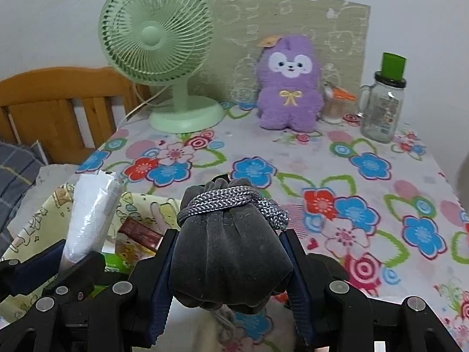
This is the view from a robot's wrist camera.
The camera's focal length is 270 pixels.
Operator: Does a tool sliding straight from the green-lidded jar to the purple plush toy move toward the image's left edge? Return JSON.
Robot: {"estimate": "yes"}
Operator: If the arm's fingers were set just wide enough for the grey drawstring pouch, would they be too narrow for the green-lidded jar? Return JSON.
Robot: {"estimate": "yes"}
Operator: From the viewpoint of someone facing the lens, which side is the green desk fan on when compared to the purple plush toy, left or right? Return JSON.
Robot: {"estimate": "right"}
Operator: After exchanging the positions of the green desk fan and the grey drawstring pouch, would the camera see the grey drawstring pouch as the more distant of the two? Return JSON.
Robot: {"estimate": "yes"}
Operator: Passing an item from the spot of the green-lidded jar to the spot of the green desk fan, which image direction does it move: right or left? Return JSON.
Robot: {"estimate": "left"}
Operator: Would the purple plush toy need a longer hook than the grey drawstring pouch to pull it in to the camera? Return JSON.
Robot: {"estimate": "yes"}
